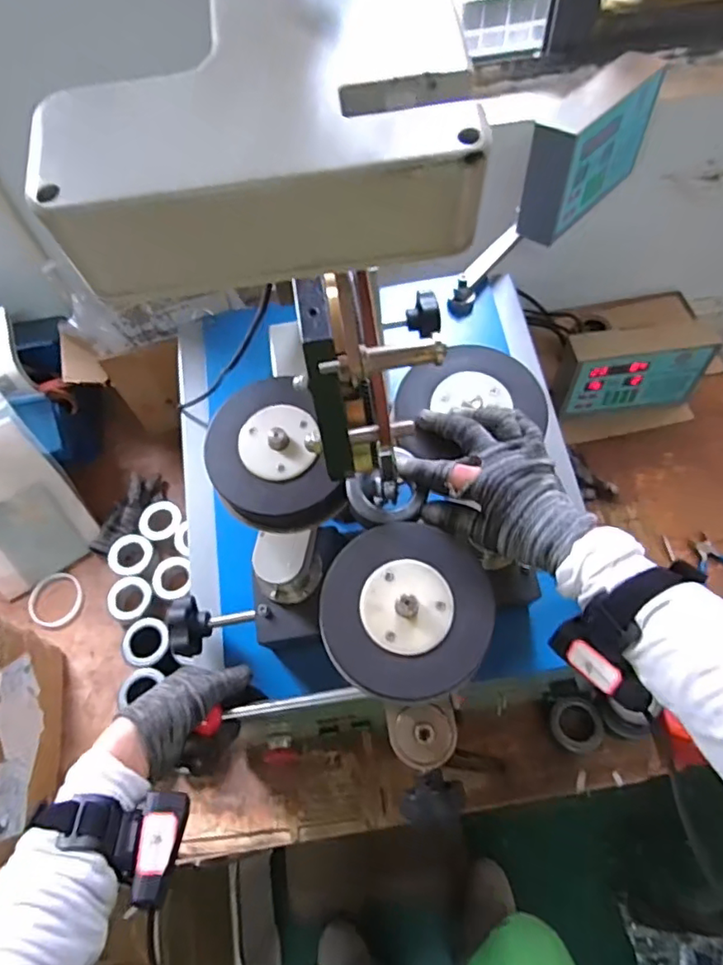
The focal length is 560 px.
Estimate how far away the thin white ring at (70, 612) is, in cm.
89.2
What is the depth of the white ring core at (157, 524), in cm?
93.3
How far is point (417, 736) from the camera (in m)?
0.483
